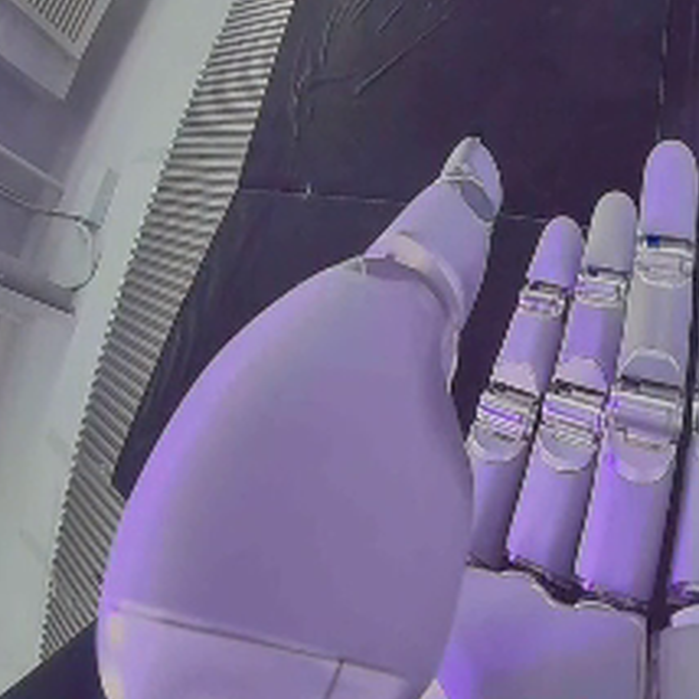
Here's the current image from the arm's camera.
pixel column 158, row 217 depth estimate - 4.9 feet.
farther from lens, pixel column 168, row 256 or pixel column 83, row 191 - Pixel column 83, row 191.
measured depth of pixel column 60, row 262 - 6.0 feet.
